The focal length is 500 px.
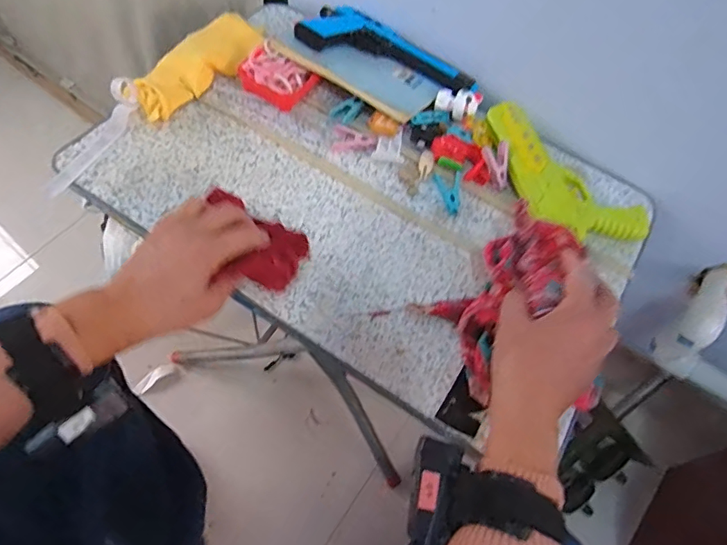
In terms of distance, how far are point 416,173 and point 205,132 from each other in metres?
0.25

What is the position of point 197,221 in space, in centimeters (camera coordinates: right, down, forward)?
(-14.5, -4.5, 43.3)

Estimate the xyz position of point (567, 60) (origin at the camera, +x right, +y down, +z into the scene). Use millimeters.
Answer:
(353, -366, 857)

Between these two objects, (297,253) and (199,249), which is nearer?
(199,249)

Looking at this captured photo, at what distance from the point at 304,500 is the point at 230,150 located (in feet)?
1.86

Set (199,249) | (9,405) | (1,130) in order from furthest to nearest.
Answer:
(1,130)
(199,249)
(9,405)

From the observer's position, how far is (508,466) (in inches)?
13.10

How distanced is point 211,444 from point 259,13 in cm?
68.2

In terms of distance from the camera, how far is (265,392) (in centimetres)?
88.0

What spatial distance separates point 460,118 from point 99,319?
455 mm

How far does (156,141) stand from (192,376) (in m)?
0.47

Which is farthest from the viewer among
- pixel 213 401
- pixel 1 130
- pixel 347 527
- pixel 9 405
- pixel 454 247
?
pixel 1 130

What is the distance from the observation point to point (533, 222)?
45.8 cm

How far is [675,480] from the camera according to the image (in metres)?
0.80

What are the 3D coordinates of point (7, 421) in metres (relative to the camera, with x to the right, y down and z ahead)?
(-0.237, 0.100, 0.330)

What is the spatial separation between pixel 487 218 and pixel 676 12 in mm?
538

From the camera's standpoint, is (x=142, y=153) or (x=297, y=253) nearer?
(x=297, y=253)

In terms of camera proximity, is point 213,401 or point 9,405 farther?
point 213,401

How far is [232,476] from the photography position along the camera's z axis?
0.83 m

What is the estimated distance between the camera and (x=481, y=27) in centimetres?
84.9

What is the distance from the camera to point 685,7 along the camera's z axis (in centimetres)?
77.3

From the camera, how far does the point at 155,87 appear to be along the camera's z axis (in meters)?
0.56

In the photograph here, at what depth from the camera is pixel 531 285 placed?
42.7 centimetres
